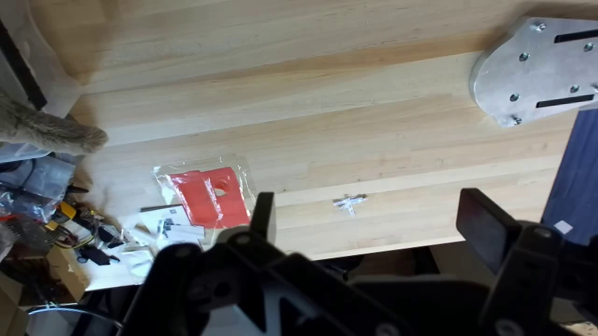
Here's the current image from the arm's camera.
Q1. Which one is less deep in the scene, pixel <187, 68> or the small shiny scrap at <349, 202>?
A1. The nearer one is pixel <187, 68>.

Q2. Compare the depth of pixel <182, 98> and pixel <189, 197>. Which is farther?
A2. Probably pixel <189, 197>.

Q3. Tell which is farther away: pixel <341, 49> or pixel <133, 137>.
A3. Pixel <133, 137> is further.

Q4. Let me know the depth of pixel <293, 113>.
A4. 60 centimetres or so.

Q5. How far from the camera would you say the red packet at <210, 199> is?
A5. Roughly 71 centimetres from the viewpoint.

